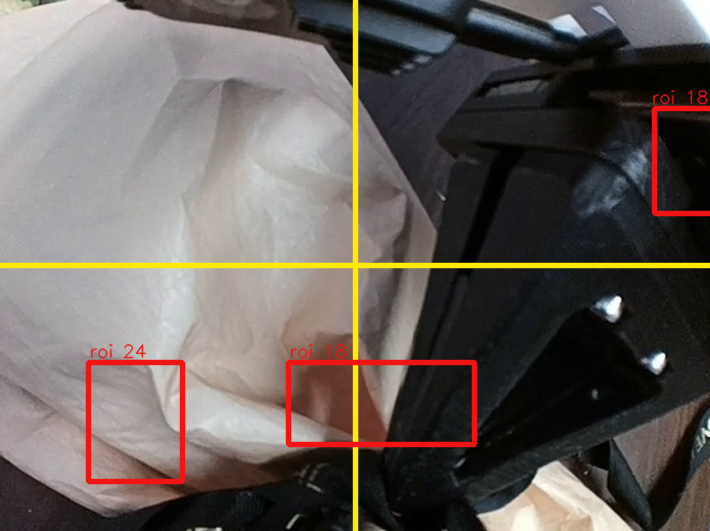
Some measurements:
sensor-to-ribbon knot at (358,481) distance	9 cm
